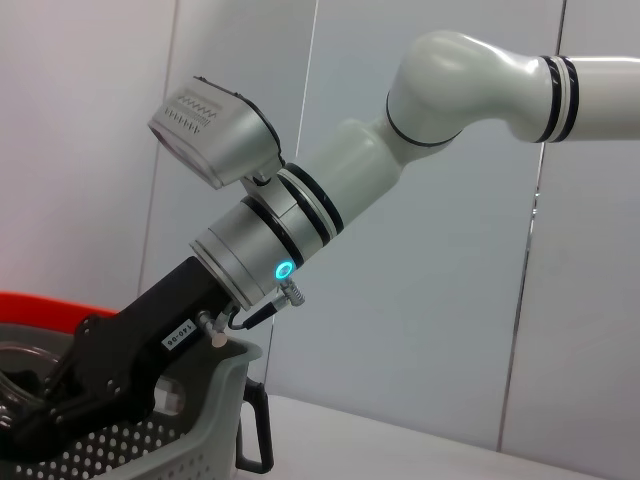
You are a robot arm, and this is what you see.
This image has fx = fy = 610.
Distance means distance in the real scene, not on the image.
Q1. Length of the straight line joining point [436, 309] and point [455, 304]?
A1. Straight-line distance, point [436, 309] to point [455, 304]: 30 mm.

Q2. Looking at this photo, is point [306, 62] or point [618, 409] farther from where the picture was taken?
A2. Between point [306, 62] and point [618, 409], the object deeper in the scene is point [306, 62].

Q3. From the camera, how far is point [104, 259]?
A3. Point [104, 259] lies at roughly 623 mm from the camera.

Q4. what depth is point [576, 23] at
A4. Looking through the camera, point [576, 23] is about 900 mm away.

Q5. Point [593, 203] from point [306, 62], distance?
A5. Point [306, 62] lies at a distance from point [593, 203] of about 497 mm.

